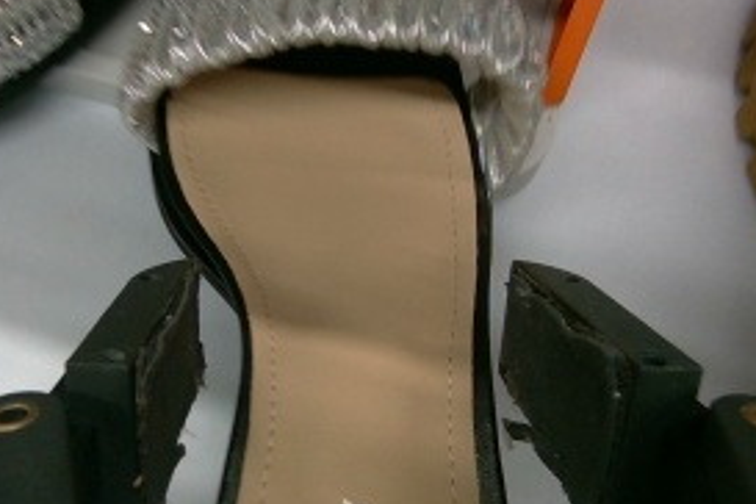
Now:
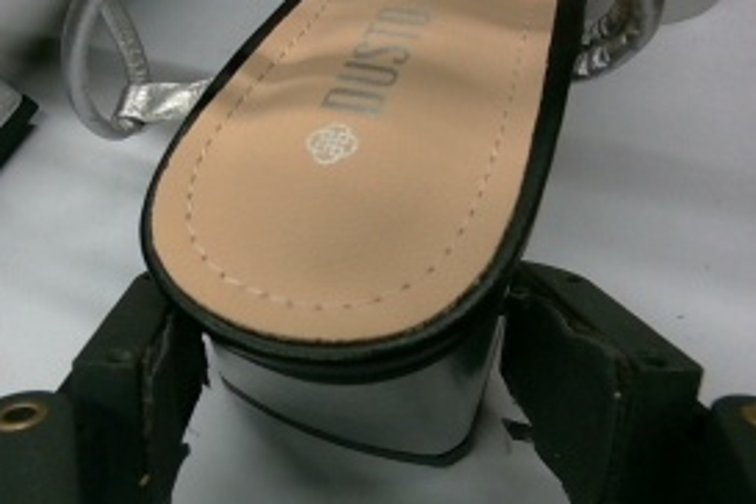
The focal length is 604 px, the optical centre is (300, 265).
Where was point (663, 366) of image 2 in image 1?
on the gripper
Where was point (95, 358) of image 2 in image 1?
on the gripper
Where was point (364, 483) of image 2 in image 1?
out of view
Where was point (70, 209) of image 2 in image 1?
out of view
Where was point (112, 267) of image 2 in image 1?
out of view
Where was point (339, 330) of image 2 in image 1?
out of view
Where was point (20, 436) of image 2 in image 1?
on the gripper
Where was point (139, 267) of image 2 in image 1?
out of view
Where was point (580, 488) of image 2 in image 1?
on the gripper
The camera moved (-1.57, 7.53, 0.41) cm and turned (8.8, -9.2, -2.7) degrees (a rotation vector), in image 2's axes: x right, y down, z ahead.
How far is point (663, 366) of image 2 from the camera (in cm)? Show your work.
In image 1: it moves with the camera, so can't triangulate
Depth: about 6.4 cm
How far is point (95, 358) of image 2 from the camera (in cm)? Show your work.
In image 1: it moves with the camera, so can't triangulate
Depth: about 6.7 cm
